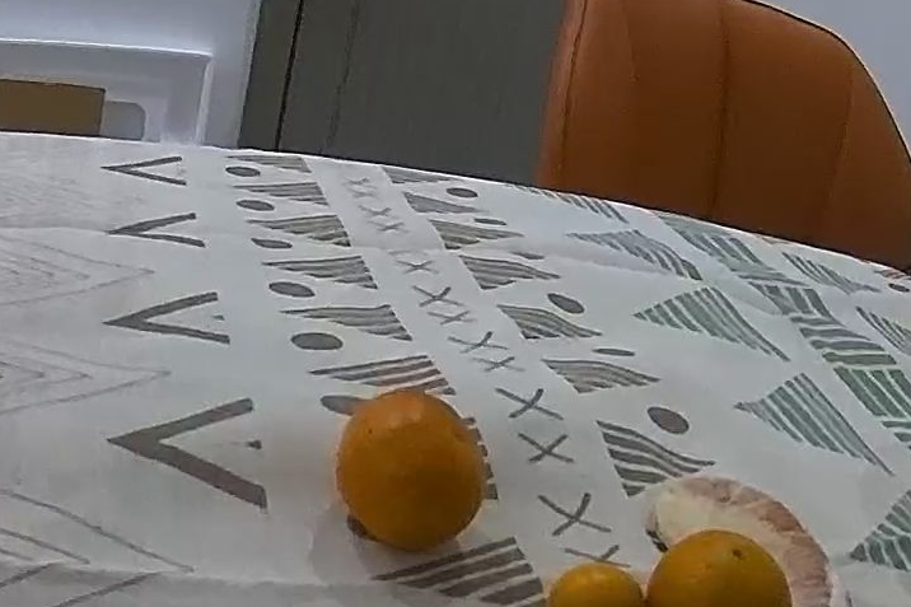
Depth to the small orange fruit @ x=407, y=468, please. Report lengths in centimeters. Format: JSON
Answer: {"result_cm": 24.0}
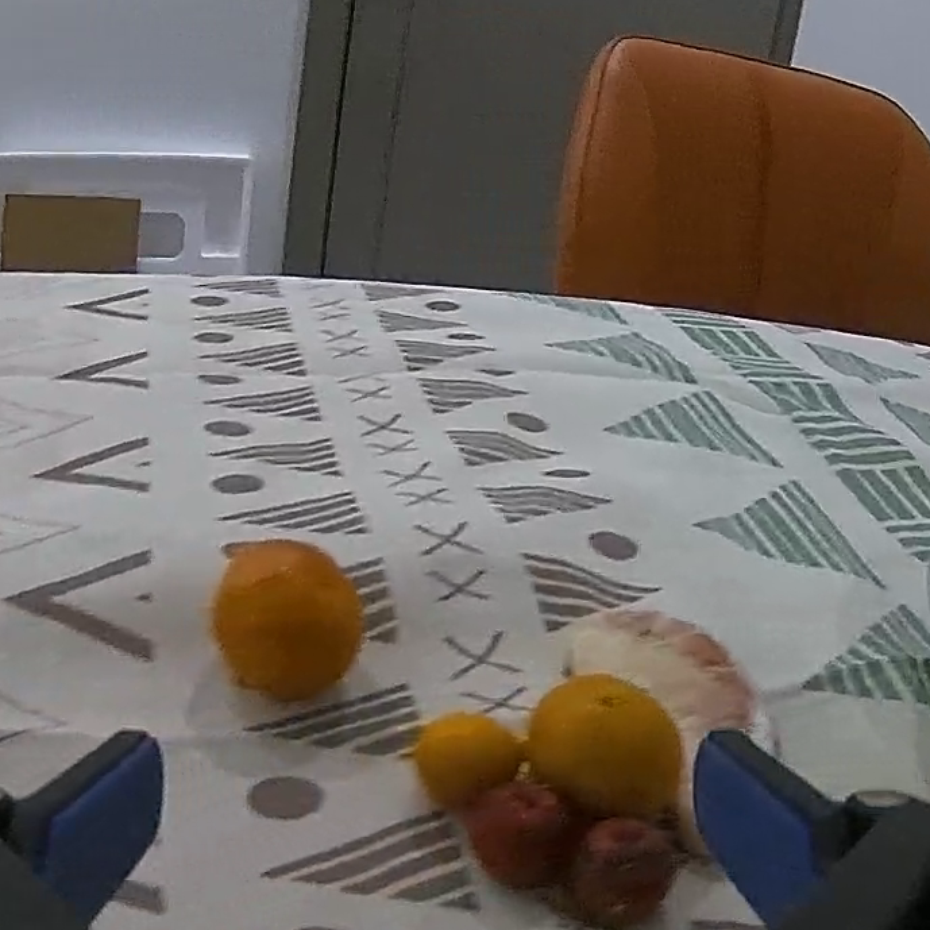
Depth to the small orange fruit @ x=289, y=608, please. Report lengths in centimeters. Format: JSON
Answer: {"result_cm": 25.1}
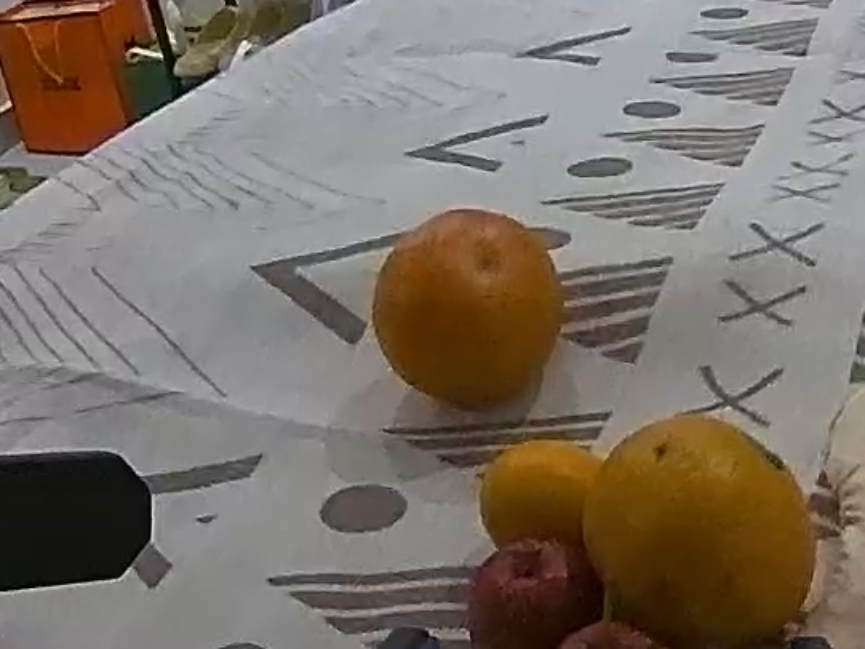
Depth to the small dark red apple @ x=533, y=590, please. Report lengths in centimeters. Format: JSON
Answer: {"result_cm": 18.8}
